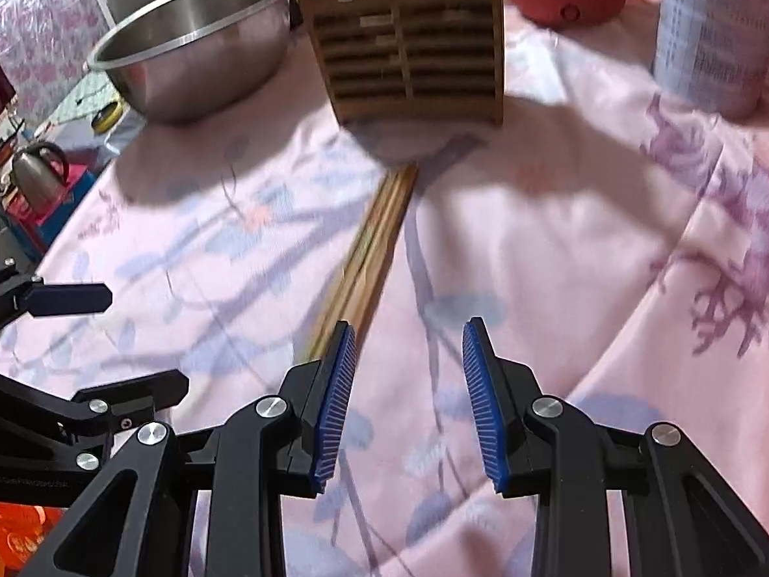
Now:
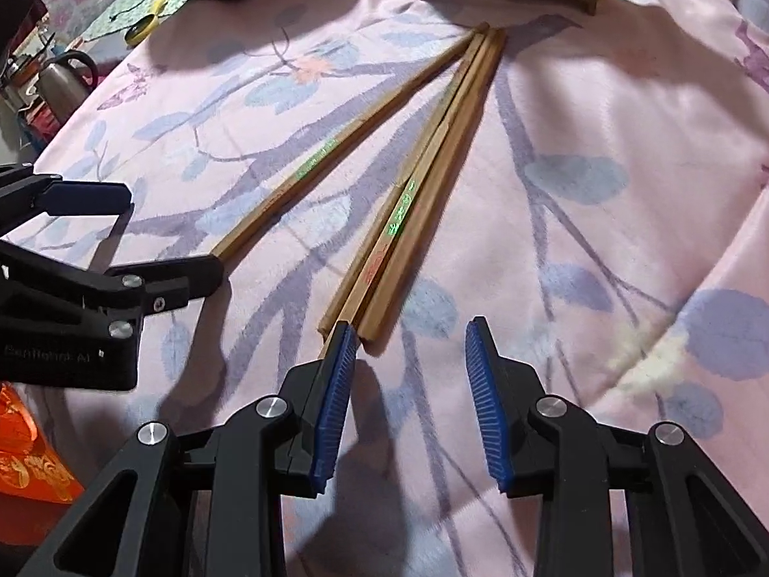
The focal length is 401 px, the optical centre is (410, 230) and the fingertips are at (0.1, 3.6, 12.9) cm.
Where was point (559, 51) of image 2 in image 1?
[463, 179]
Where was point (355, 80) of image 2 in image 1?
[291, 229]
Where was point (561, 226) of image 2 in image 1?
[451, 358]
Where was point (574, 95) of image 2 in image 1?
[472, 229]
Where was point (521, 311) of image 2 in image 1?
[420, 427]
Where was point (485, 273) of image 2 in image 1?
[392, 400]
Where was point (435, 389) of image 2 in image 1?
[361, 485]
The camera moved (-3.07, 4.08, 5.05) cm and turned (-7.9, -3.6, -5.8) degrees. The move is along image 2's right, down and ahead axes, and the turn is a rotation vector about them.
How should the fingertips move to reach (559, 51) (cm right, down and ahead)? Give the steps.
Same point in image 1: (463, 179)
Lens distortion: too large to triangulate
Depth: about 21.0 cm
Right of the camera: about 8.9 cm
Down from the camera: about -10.7 cm
From the fingertips = (right, down, depth) - fingertips = (8.9, -10.7, 21.0) - (0.1, 3.6, 12.9) = (8.8, -14.3, 8.1) cm
Would the fingertips close on that exact spot? no
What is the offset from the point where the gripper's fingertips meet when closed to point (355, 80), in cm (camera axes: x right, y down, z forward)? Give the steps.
Same point in image 1: (291, 229)
Lens distortion: too large to triangulate
Depth: about 21.6 cm
Right of the camera: about -3.1 cm
Down from the camera: about -8.5 cm
From the fingertips = (right, down, depth) - fingertips = (-3.1, -8.5, 21.6) - (0.1, 3.6, 12.9) = (-3.2, -12.1, 8.7) cm
Would the fingertips close on that exact spot? no
